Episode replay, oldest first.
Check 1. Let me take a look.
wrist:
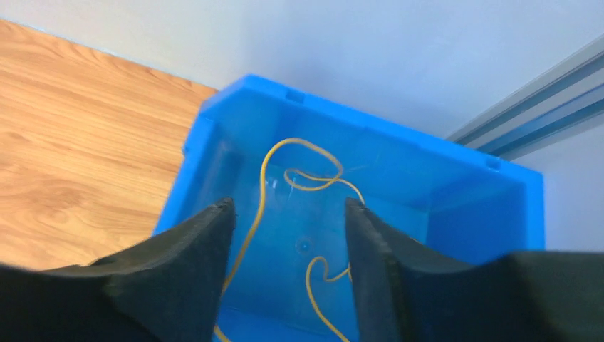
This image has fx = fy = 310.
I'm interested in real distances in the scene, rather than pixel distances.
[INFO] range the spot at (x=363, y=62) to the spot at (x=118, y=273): 203 millimeters.
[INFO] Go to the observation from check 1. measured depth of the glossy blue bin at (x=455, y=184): 223 millimeters.
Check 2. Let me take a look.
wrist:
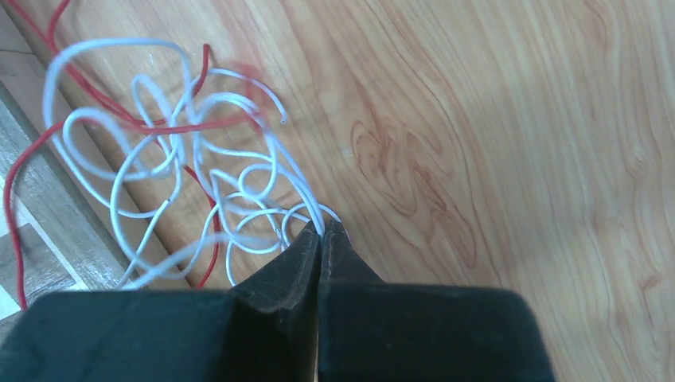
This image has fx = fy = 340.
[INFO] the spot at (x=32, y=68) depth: 133 millimeters.
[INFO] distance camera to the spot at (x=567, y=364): 164 millimeters.
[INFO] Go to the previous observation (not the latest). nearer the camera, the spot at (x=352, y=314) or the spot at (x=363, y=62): The spot at (x=363, y=62).
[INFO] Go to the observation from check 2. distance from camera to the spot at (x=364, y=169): 144 millimeters.
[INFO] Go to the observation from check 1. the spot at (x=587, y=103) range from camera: 170 millimeters.
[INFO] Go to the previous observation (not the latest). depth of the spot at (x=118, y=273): 59 millimeters.
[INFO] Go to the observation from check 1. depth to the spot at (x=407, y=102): 247 millimeters.
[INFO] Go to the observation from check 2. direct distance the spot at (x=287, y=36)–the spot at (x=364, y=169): 61 millimeters.
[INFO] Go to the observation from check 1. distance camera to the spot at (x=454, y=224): 252 millimeters.
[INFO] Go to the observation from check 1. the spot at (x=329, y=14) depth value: 189 millimeters.
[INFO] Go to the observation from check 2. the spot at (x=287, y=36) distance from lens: 131 millimeters.
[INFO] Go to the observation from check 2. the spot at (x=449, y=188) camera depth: 144 millimeters.
